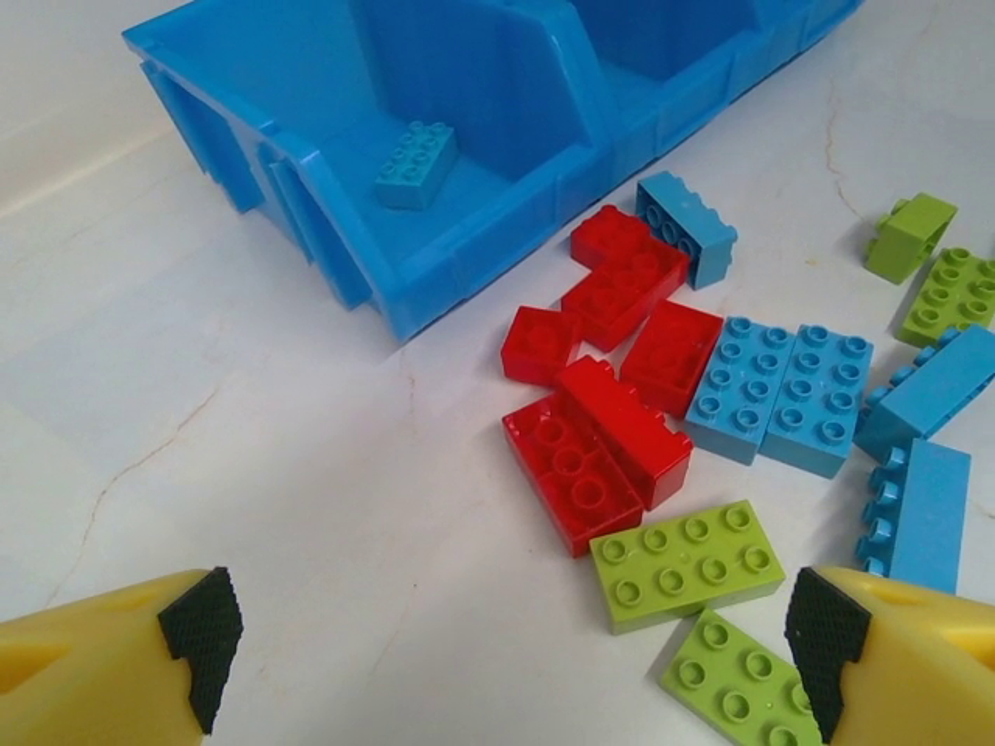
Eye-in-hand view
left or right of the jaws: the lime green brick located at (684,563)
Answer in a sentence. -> The side of the gripper that the lime green brick located at (684,563) is on is the right.
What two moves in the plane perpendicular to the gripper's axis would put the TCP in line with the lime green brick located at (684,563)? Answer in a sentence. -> The sideways and vertical offset from the gripper's axis to the lime green brick located at (684,563) is 0.066 m to the right and 0.087 m down.
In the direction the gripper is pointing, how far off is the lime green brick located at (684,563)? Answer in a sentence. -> Only counting the approach direction, the lime green brick located at (684,563) is forward of the fingertip plane by 0.101 m.
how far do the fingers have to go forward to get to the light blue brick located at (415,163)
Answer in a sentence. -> For the fingertips to be even with the light blue brick located at (415,163), the arm must advance 0.337 m.
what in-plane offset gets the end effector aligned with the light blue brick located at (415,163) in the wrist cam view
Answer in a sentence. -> To face the light blue brick located at (415,163) head-on, the hand should translate 0.056 m to the left and 0.023 m up.
